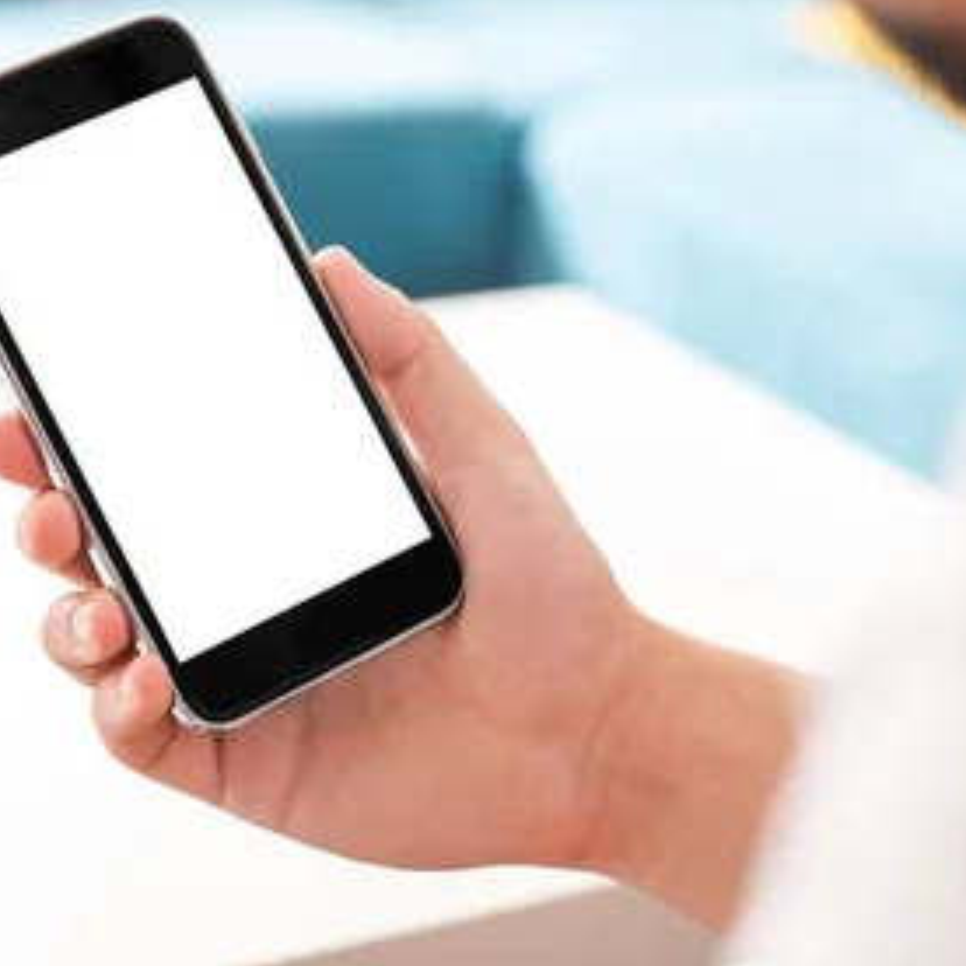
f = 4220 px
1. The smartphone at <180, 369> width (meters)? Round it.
Approximately 0.06 meters.
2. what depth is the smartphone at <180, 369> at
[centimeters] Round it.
82 centimeters or so.
